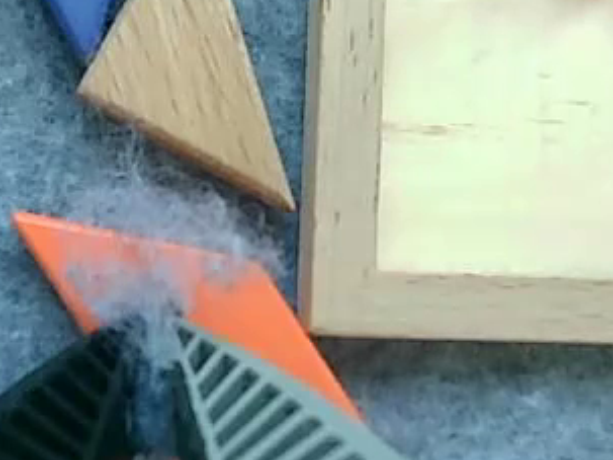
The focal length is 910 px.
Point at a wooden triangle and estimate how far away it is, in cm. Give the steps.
Pixel: (195, 65)
Edge pixels: (84, 98), (246, 48)
Size in pixels = sqrt((246 - 84)^2 + (98 - 48)^2) = 170 px
Real size ≈ 2.3 cm
Distance from the camera = focal length * real size / size in pixels = 910 * 2.3 / 170 = 12.3 cm
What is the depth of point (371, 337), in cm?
13.5
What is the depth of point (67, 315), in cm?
12.9
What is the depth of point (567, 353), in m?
0.139
